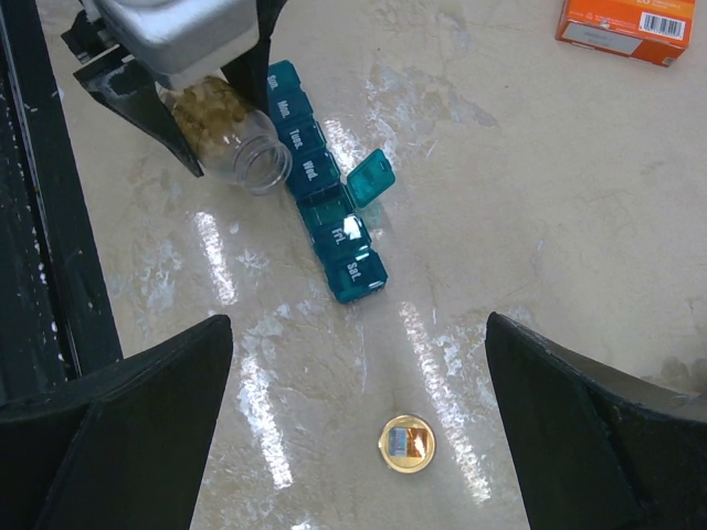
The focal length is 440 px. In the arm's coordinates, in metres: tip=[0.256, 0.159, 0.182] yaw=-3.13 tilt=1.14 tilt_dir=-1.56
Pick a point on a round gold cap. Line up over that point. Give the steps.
Round gold cap: at (405, 444)
Where the gripper would land: (362, 358)
Gap right in the picture ~ 0.029 m
Gap up in the picture ~ -0.057 m
Picture right, in the arm's axes = (cos(yaw), sin(yaw)) = (cos(-3.13), sin(-3.13)) = (-1.000, -0.012)
Picture up, in the arm's axes = (-sin(yaw), cos(yaw)) = (0.012, -1.000)
Move = gap right * picture right + gap up * picture up = 0.029 * (-1.000, -0.012) + (-0.057) * (0.012, -1.000) = (-0.030, 0.057) m
Target = tip + move = (0.256, 0.159) + (-0.030, 0.057) = (0.226, 0.216) m
Length of the move = sqrt((-0.030)**2 + 0.057**2) = 0.064 m
Lined up before moving (within 0.02 m)? 0.064 >= 0.02, so no
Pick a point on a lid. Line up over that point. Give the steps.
Lid: at (373, 176)
Where the gripper would land: (362, 358)
Gap right in the picture ~ 0.008 m
Gap up in the picture ~ 0.123 m
Picture right, in the arm's axes = (cos(yaw), sin(yaw)) = (cos(-3.13), sin(-3.13)) = (-1.000, -0.012)
Picture up, in the arm's axes = (-sin(yaw), cos(yaw)) = (0.012, -1.000)
Move = gap right * picture right + gap up * picture up = 0.008 * (-1.000, -0.012) + 0.123 * (0.012, -1.000) = (-0.007, -0.123) m
Target = tip + move = (0.256, 0.159) + (-0.007, -0.123) = (0.249, 0.036) m
Length of the move = sqrt((-0.007)**2 + (-0.123)**2) = 0.123 m
Lined up before moving (within 0.02 m)? 0.123 >= 0.02, so no
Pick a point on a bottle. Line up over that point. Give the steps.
Bottle: at (232, 137)
Where the gripper would land: (362, 358)
Gap right in the picture ~ -0.076 m
Gap up in the picture ~ 0.121 m
Picture right, in the arm's axes = (cos(yaw), sin(yaw)) = (cos(-3.13), sin(-3.13)) = (-1.000, -0.012)
Picture up, in the arm's axes = (-sin(yaw), cos(yaw)) = (0.012, -1.000)
Move = gap right * picture right + gap up * picture up = -0.076 * (-1.000, -0.012) + 0.121 * (0.012, -1.000) = (0.077, -0.120) m
Target = tip + move = (0.256, 0.159) + (0.077, -0.120) = (0.333, 0.039) m
Length of the move = sqrt(0.077**2 + (-0.120)**2) = 0.143 m
Lined up before moving (within 0.02 m)? 0.143 >= 0.02, so no
